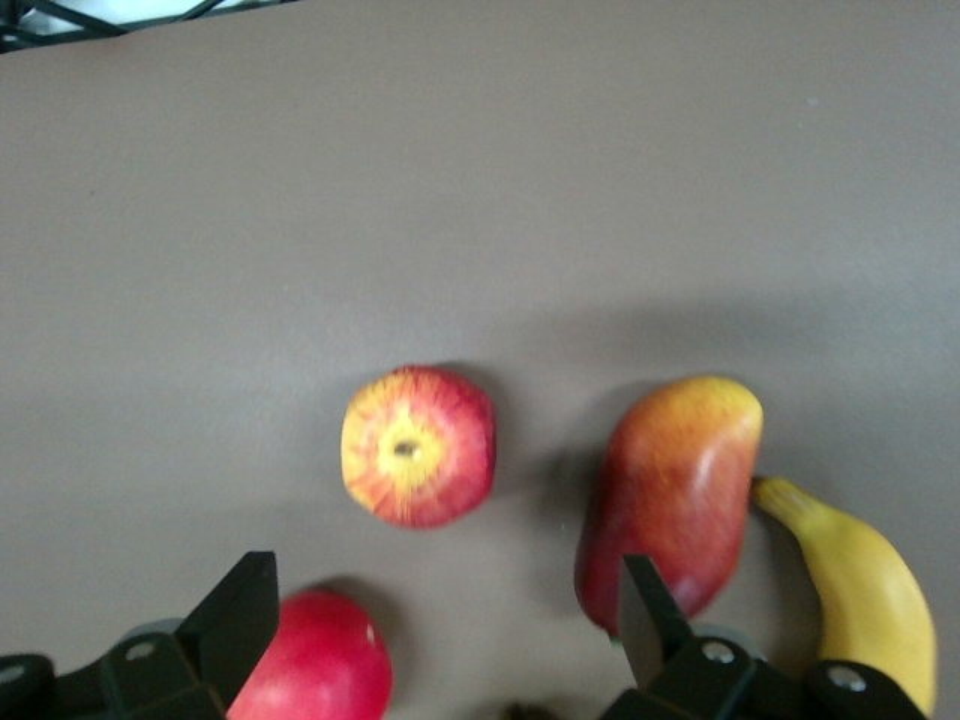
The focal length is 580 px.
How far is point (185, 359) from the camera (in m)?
0.308
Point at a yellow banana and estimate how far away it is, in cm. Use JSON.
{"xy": [878, 623], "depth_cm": 24.6}
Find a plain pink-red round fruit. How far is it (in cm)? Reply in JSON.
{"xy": [324, 668], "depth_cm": 24.5}
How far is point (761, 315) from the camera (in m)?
0.281
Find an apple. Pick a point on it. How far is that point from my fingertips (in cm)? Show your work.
Where the fingertips would meet: pixel (448, 586), depth: about 16.4 cm
Apple: pixel (417, 441), depth: about 23.5 cm
Ahead = object depth - fingertip depth = 23.5 - 16.4 = 7.1 cm
Right of the fingertips: about -1.7 cm
Down from the fingertips: about -3.2 cm
Straight-line distance = sqrt(ahead^2 + right^2 + down^2) = sqrt(7.1^2 + (-1.7)^2 + (-3.2)^2) = 8.0 cm
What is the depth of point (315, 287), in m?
0.302
